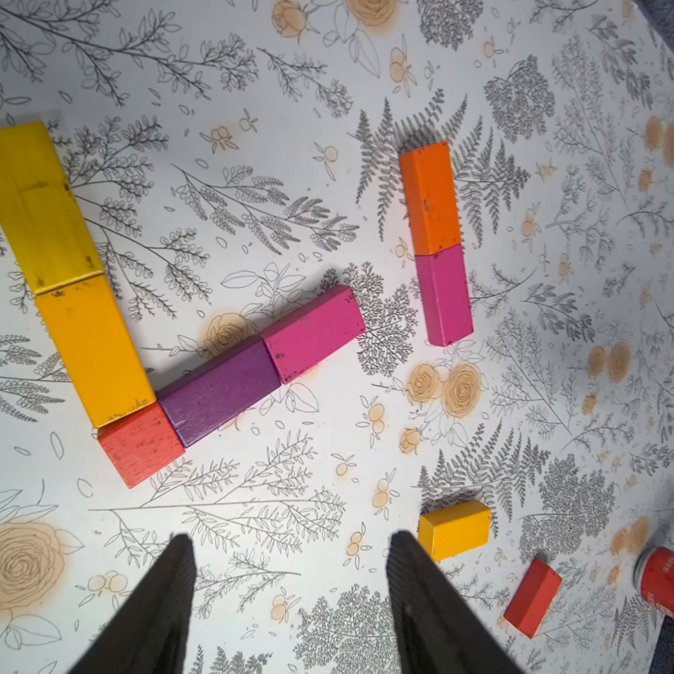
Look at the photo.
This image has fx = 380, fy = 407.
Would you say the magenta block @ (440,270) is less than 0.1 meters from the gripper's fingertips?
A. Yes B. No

B

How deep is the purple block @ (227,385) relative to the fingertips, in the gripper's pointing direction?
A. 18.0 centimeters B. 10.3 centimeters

B

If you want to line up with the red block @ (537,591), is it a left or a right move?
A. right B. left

A

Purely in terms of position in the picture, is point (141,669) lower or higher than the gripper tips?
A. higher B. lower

B

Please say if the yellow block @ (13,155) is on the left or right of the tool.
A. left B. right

A

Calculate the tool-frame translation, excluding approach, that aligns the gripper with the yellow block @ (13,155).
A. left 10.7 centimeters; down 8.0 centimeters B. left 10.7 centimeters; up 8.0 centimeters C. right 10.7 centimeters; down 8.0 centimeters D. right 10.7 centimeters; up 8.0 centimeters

B

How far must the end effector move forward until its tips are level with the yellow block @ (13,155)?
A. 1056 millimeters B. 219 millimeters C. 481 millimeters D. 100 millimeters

D

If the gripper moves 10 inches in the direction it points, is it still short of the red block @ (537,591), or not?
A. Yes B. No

B

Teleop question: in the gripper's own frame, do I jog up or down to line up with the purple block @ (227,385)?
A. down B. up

A

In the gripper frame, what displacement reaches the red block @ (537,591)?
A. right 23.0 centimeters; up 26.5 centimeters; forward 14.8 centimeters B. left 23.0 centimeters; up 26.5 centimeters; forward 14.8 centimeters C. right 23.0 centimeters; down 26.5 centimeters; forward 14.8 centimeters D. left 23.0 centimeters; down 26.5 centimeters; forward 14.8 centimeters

C

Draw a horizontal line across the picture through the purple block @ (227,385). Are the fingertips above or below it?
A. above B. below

B

